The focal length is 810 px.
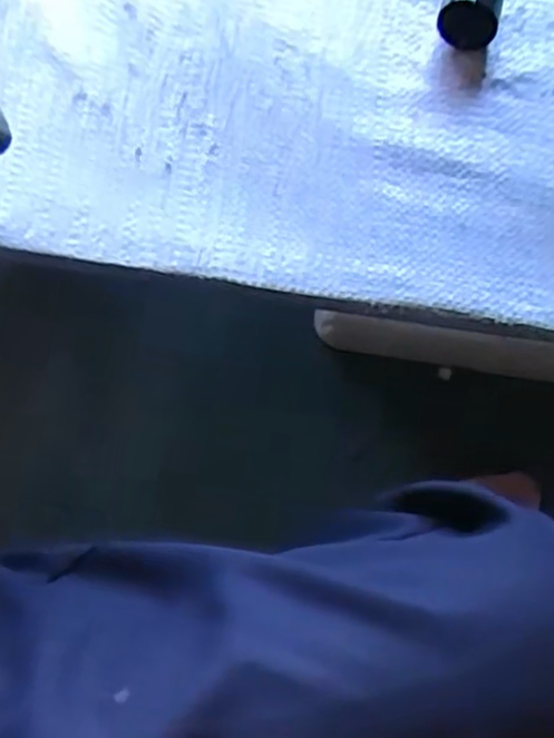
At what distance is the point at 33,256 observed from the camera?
1.418 feet

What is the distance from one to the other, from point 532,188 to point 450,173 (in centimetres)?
4.2

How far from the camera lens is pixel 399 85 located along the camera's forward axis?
1.481ft

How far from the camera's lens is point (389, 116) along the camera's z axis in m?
0.445

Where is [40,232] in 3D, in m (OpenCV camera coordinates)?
(-0.120, -0.067, 0.432)

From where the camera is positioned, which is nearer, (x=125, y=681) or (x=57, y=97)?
(x=125, y=681)

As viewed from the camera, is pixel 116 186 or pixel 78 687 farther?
pixel 116 186

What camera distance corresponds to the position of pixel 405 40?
459 millimetres

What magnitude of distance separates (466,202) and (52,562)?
0.281m

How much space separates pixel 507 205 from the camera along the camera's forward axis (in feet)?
1.396

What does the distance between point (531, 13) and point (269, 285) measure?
205mm

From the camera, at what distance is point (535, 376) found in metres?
0.813

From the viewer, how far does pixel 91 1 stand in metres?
0.472

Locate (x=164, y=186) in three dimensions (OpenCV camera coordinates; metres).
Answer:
(-0.058, -0.092, 0.440)

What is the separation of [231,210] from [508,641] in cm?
25.5

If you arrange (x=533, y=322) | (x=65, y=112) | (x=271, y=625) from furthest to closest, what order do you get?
1. (x=65, y=112)
2. (x=533, y=322)
3. (x=271, y=625)

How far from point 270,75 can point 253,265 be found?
0.106 metres

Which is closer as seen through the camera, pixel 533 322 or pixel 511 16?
pixel 533 322

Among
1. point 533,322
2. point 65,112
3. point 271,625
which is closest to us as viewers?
point 271,625

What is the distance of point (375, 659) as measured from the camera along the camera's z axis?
0.955ft

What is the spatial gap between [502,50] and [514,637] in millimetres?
312

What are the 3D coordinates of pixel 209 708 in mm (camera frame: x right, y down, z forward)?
(-26, 130, 296)

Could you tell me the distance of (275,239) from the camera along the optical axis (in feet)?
1.397
